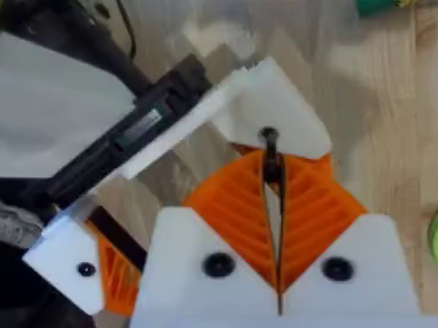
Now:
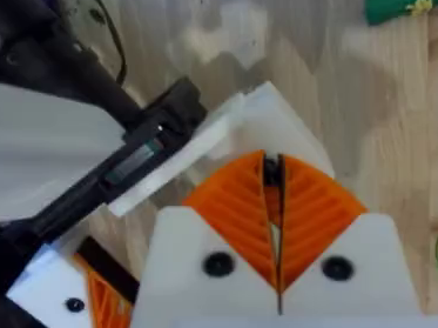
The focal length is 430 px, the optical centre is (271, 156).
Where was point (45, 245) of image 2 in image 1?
[60, 209]
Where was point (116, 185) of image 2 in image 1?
[127, 147]
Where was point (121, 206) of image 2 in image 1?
[132, 168]
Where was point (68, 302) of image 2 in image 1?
[80, 267]
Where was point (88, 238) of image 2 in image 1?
[99, 207]
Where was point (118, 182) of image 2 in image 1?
[128, 144]
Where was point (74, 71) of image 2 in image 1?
[91, 39]
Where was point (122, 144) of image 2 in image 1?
[133, 107]
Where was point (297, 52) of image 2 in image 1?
[292, 43]
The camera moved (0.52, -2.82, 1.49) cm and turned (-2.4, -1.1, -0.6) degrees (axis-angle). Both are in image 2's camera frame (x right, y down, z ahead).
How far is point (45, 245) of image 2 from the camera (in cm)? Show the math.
In image 1: (60, 209)
Lens distortion: small
Without the rotation = (60, 209) rotated by (2.4, 1.1, 0.6) degrees = (71, 188)
Parallax in y = 188 - 245 = -57 px
Pixels from centre = 188 - 156 = 32 px
Depth = (focal length × move down - pixels from centre × move ahead) / parallax = (430 × (-2.82) - 32 × 1.49) / (-57) = (-1212.6 - 47.68) / (-57) = -1260.28 / (-57) = 22.1 cm
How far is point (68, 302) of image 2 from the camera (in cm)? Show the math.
In image 1: (80, 267)
Lens distortion: small
Without the rotation = (80, 267) rotated by (2.4, 1.1, 0.6) degrees = (91, 245)
Parallax in y = 245 - 302 = -57 px
Pixels from centre = 245 - 156 = 89 px
Depth = (focal length × move down - pixels from centre × move ahead) / parallax = (430 × (-2.82) - 89 × 1.49) / (-57) = (-1212.6 - 132.61) / (-57) = -1345.21 / (-57) = 23.6 cm
